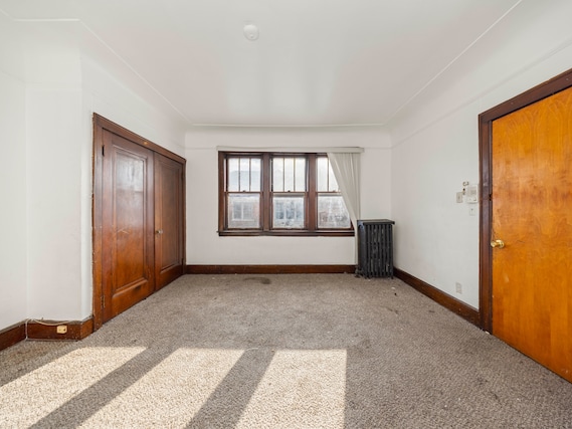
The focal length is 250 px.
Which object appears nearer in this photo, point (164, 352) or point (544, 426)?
point (544, 426)

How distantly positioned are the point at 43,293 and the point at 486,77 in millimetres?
4507

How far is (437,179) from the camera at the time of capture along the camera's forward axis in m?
3.02

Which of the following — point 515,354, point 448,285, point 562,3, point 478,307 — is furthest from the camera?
point 448,285

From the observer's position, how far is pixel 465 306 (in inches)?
97.2

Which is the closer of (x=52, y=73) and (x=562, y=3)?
(x=562, y=3)

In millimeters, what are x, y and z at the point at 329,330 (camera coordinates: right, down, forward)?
(430, 1119, 2394)

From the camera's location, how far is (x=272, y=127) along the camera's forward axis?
414cm

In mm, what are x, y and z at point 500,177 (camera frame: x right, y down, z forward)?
(1908, -329, 2107)

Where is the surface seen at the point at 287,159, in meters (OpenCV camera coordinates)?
(0.04, -1.03, 4.70)

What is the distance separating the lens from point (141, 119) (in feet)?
10.6

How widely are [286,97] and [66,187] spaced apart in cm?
242

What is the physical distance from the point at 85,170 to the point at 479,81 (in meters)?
3.81

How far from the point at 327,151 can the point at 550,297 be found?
3447mm

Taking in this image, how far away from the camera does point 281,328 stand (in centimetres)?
247

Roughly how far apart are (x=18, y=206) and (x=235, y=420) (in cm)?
255

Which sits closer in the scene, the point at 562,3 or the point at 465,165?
the point at 562,3

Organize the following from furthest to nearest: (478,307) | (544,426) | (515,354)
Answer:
(478,307), (515,354), (544,426)

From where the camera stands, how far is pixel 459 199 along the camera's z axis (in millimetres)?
2595

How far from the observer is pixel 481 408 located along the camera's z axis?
1.37 metres

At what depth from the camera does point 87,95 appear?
8.03 feet

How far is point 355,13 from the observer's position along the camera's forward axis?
5.78 feet

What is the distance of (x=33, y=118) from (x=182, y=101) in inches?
57.3
